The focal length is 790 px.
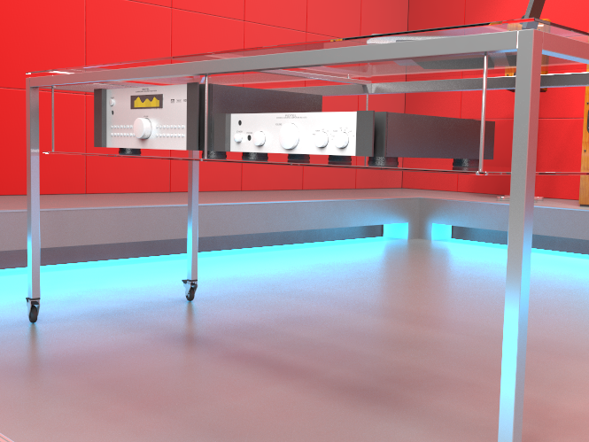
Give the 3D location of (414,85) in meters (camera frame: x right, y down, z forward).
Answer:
(0.29, -0.32, 1.85)

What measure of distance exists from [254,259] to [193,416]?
2.13 meters

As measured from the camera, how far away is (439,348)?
202cm

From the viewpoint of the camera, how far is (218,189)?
4.63 meters

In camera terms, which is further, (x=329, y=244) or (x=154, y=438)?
(x=329, y=244)

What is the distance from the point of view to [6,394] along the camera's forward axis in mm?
1609

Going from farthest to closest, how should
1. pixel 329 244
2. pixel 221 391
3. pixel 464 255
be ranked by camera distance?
pixel 329 244, pixel 464 255, pixel 221 391

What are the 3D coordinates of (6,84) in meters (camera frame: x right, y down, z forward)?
(-1.33, -0.63, 3.76)

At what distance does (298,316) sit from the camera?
2390 mm

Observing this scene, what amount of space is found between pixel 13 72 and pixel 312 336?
7.72 feet

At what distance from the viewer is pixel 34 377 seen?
1.73 metres

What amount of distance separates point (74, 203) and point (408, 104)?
9.70 feet

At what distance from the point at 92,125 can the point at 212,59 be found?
101 inches

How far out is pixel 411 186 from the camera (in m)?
5.68

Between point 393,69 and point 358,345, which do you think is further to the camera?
point 358,345

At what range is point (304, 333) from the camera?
85.5 inches

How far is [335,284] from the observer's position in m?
2.98

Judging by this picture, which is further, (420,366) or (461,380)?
(420,366)

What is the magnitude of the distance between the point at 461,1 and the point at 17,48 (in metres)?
2.94

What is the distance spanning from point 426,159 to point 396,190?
43cm

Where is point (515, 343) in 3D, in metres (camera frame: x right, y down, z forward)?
(0.31, 0.17, 1.08)

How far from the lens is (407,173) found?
570 centimetres

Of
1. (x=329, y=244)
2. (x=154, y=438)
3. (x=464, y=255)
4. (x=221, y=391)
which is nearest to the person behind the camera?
(x=154, y=438)
